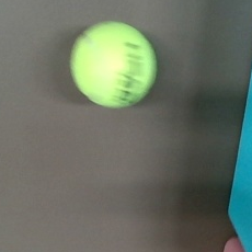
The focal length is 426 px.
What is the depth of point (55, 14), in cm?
35.8
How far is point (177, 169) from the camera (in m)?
0.415
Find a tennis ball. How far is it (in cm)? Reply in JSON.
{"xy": [113, 64], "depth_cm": 31.8}
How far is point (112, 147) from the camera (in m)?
0.401
